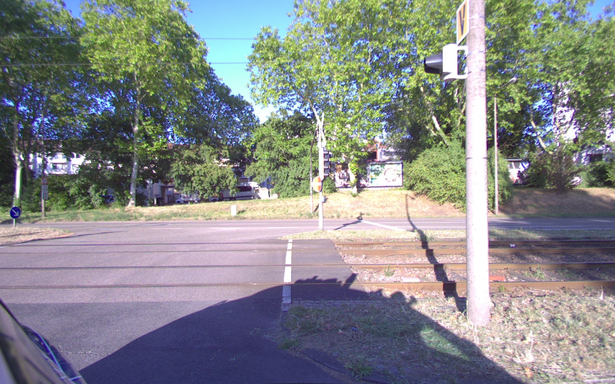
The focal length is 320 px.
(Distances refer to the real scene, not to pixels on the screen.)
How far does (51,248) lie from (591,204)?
125 ft

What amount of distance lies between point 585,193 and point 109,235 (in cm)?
3919

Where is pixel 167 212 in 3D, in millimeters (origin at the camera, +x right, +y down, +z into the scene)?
(-11638, 1842, 27419)

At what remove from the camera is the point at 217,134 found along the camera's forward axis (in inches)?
1413

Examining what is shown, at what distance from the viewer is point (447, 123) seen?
114 ft

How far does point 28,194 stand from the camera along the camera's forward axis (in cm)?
3449

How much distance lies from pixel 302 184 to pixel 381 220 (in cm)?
1269

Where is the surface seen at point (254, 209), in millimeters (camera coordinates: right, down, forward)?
(-4221, 1563, 27870)

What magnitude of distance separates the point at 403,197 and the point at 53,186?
3881 cm

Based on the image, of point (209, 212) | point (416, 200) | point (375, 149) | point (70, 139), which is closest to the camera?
point (209, 212)

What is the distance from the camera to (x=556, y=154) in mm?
30398

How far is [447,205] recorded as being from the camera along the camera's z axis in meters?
28.5

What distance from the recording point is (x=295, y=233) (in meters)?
13.8

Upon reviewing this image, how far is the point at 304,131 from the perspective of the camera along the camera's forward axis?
3434 cm

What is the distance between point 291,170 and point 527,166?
85.8ft

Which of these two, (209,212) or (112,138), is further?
(112,138)

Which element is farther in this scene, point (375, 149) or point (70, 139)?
point (70, 139)

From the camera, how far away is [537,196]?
3008 centimetres

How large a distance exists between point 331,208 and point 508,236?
1749 cm

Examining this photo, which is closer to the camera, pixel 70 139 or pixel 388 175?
pixel 388 175

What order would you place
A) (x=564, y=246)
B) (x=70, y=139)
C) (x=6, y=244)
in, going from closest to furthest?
(x=564, y=246) < (x=6, y=244) < (x=70, y=139)

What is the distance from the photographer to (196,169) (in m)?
33.5

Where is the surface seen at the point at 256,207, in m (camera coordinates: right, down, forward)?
(-4.08, 1.42, 28.27)
